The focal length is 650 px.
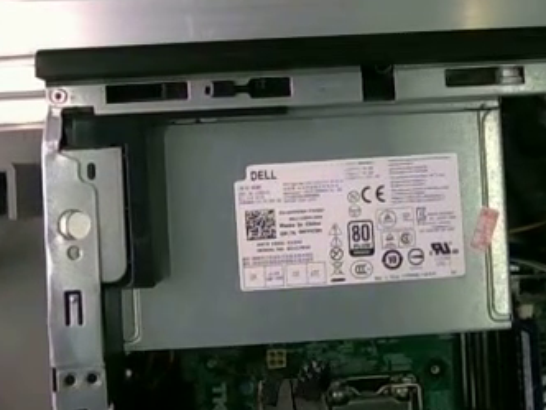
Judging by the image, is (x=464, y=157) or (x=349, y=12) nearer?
(x=464, y=157)

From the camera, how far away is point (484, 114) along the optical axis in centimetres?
22.4

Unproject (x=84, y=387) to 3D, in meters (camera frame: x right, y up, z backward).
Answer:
(-0.060, -0.058, -0.209)

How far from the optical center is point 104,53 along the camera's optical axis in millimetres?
204

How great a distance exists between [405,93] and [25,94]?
0.245m

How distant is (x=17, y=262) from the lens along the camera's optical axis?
368mm

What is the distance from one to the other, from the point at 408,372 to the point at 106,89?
24.7 centimetres

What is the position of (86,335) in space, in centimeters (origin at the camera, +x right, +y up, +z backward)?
(-5.9, -4.1, -20.9)

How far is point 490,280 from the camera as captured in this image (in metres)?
0.228

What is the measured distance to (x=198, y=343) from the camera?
22.4 centimetres

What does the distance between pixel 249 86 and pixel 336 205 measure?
5.0cm

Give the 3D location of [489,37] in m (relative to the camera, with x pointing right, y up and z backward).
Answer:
(0.071, 0.055, -0.212)

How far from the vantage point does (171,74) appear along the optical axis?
20.8cm

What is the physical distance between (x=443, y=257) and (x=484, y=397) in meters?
0.178

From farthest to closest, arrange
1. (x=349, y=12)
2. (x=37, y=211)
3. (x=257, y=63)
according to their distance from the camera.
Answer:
(x=349, y=12), (x=37, y=211), (x=257, y=63)

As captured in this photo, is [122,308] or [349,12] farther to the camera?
[349,12]

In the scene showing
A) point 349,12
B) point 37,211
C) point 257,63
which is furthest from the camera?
point 349,12

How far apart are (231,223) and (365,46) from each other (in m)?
0.073

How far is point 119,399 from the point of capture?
0.226 meters

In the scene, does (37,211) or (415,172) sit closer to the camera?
(415,172)

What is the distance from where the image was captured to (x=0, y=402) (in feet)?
1.214

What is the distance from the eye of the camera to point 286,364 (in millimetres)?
362

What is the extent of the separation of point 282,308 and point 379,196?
0.050m
